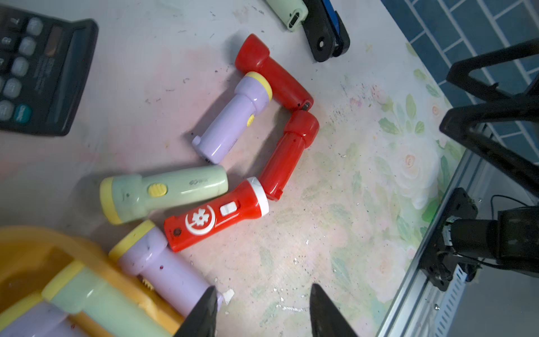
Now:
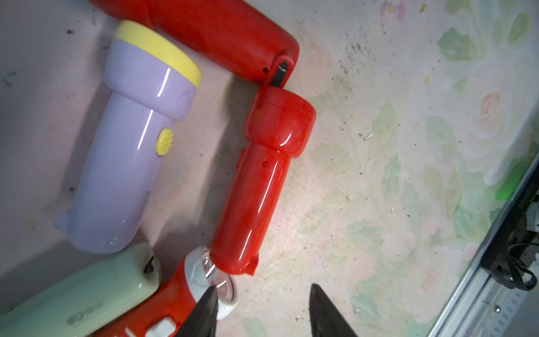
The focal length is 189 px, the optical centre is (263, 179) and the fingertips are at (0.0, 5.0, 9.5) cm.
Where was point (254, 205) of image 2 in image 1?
[285, 160]
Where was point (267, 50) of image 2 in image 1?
[299, 98]
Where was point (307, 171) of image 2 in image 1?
[310, 163]
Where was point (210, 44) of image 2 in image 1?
[278, 89]
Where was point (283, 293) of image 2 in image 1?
[287, 236]
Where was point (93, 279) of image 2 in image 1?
[204, 169]
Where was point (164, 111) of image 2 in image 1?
[256, 107]
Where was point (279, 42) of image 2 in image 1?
[305, 96]
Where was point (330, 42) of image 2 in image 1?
[326, 107]
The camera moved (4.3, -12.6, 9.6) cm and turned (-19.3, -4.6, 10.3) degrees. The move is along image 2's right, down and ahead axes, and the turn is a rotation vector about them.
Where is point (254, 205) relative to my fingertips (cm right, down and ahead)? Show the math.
Match in image 1: (285, 160)
Lens distortion: small
Without the rotation = (285, 160) rotated by (19.3, 4.6, -10.3) degrees = (293, 85)
Disparity in y = 85 - 205 = -120 px
Pixels from centre = 85 - 179 = -94 px
Depth = (focal length * move down - pixels from centre * move ahead) / disparity = (189 * (-12.6) - (-94) * 9.6) / (-120) = (-2381.4 - (-902.4)) / (-120) = -1479 / (-120) = 12.3 cm
Right of the camera ≈ -0.6 cm
Down from the camera ≈ 1.5 cm
Offset = (right, down, depth) - fingertips = (-0.6, 1.5, 12.3) - (0.0, 5.0, 9.5) = (-0.6, -3.5, 2.8) cm
Between the fingers? no
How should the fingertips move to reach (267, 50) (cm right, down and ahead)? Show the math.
Match in image 1: (299, 98)
Lens distortion: small, but non-square pixels can throw off triangulation
Depth by eye ≈ 11.2 cm
Right of the camera ≈ 0.2 cm
Down from the camera ≈ -7.2 cm
Offset = (right, down, depth) - fingertips = (0.2, -7.2, 11.2) - (0.0, 5.0, 9.5) = (0.2, -12.2, 1.7) cm
Between the fingers? no
